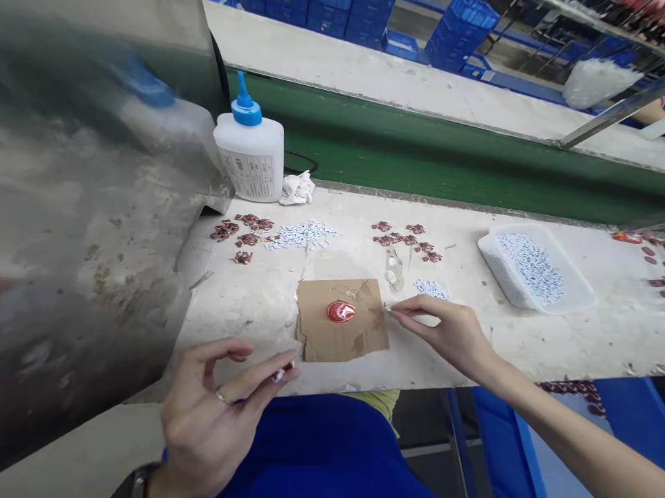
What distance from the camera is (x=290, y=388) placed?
264mm

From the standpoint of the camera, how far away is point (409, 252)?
390 millimetres

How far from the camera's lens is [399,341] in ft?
1.016

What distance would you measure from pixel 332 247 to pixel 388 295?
0.449 feet

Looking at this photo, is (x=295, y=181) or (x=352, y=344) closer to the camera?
(x=352, y=344)

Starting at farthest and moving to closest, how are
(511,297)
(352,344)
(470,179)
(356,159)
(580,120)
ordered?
1. (580,120)
2. (470,179)
3. (356,159)
4. (511,297)
5. (352,344)

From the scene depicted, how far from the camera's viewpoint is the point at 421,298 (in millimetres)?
269

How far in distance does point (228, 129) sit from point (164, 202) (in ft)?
0.409

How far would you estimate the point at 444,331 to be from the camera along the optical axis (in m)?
0.243

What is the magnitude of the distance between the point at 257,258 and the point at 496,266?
42.9 centimetres

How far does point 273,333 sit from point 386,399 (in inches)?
13.62

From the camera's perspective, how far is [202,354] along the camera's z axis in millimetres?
160

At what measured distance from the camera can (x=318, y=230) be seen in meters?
0.362

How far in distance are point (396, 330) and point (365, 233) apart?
8.32 inches

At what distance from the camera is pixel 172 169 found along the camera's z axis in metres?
0.175

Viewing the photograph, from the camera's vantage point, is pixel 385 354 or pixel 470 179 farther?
pixel 470 179

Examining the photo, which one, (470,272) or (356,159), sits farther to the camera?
(356,159)

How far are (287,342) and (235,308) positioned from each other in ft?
0.301

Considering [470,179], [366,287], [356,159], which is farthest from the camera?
[470,179]

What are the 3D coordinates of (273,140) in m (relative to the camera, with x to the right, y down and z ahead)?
(-0.065, -0.157, 0.238)

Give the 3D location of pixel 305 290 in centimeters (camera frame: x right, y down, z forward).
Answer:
(-4.0, 8.0, 31.7)

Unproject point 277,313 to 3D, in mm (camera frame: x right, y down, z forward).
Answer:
(-76, 118, 296)

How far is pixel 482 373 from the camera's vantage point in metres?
0.217
